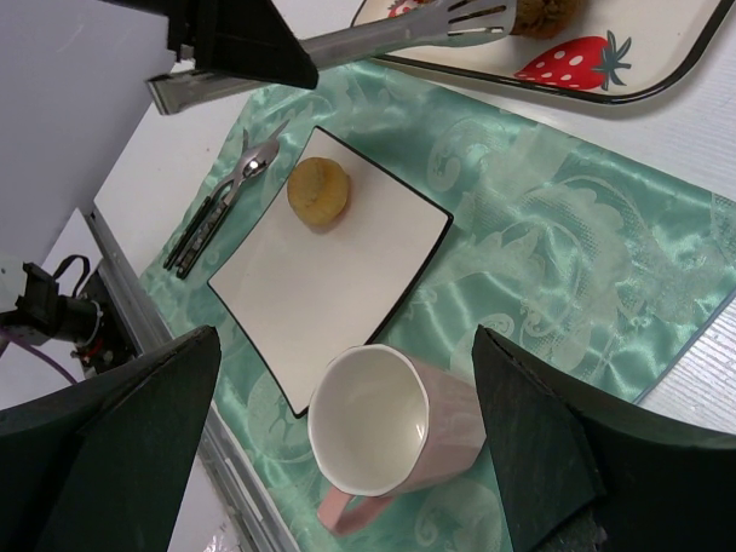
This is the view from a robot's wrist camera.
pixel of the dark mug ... Not in view.
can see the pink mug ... Yes.
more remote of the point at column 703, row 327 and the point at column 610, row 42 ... The point at column 610, row 42.
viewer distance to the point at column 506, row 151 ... 15.1 inches.
